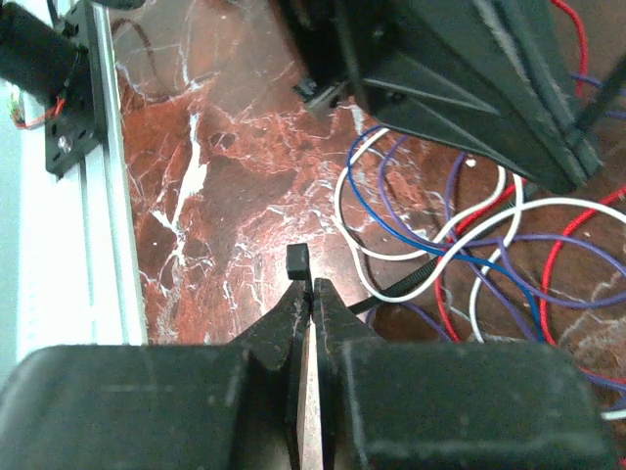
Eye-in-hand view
- Find the distance between the spot at pixel (411, 141) and the camera.
A) 18.4 centimetres
B) 8.5 centimetres
- A)
- The spot at pixel (445, 259) nearer to the lens than the spot at pixel (357, 421)?
A) No
B) Yes
- A)
- How far does the camera sit from the spot at pixel (252, 317)?
A) 11.3 centimetres
B) 20.1 centimetres
- B)
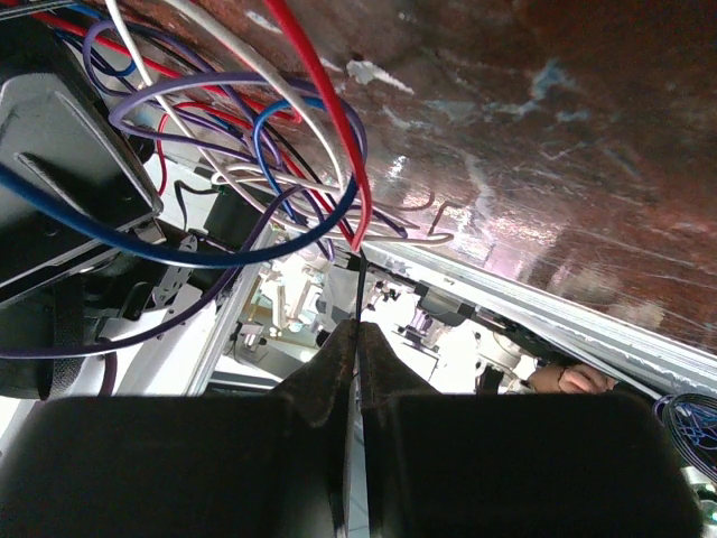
- Find the distance between the spot at pixel (672, 197) and the camera.
A) 6.4 centimetres
B) 4.5 centimetres
- A)
- The spot at pixel (484, 194) nearer to the lens than the spot at pixel (688, 339)?
A) No
B) Yes
- B)
- How far does the camera sit from the spot at pixel (26, 79)?
A) 4.6 centimetres
B) 10.4 centimetres
C) 3.1 centimetres
D) 6.9 centimetres
- B)
